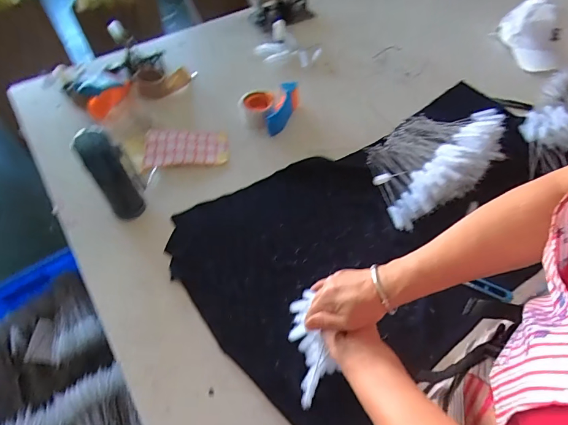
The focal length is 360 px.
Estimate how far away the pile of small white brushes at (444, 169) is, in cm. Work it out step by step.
Endpoints: (382, 195), (505, 115)
Physical size ≈ 32.0 cm
Apparent size = √((505 − 382)² + (195 − 115)²) = 147 px
Depth = focal length × physical size / apparent size = 360 × 32.0 / 147 = 78.4 cm
